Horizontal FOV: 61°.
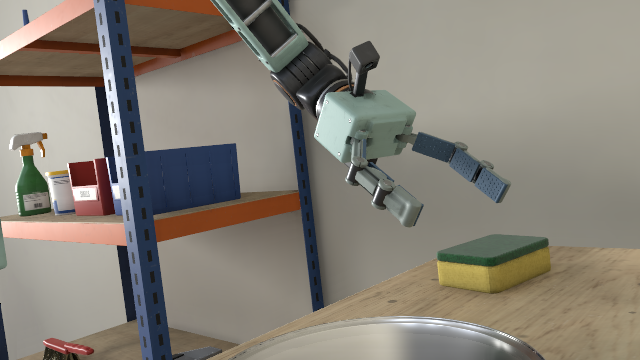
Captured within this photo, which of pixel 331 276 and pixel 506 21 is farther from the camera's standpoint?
pixel 331 276

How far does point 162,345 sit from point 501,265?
2.318 ft

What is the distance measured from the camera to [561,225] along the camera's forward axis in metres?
0.913

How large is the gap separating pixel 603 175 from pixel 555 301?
0.512 metres

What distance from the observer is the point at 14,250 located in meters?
2.649

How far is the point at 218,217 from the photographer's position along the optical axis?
1.086m

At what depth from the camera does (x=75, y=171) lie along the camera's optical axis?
1.290m

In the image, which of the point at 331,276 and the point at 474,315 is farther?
the point at 331,276

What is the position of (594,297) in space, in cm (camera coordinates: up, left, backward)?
(-9.2, -21.5, -43.0)

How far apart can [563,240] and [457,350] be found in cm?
71.2

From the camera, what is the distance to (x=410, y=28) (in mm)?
1058

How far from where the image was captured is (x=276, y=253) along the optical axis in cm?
139.3

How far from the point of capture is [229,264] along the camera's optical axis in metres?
1.529

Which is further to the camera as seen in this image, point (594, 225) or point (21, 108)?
point (21, 108)

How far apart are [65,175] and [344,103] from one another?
3.279ft

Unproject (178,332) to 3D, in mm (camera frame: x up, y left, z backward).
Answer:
(-472, 438, -1700)

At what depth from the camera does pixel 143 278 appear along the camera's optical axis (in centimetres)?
95.8

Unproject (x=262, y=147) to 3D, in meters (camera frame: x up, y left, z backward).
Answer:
(0.082, 0.145, -1.380)

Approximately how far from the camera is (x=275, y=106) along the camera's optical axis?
4.368 feet

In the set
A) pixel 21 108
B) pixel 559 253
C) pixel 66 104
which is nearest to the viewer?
pixel 559 253

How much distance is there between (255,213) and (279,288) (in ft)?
1.053

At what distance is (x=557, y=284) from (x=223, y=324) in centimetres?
125.1

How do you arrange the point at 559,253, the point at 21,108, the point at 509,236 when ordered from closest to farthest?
the point at 509,236, the point at 559,253, the point at 21,108
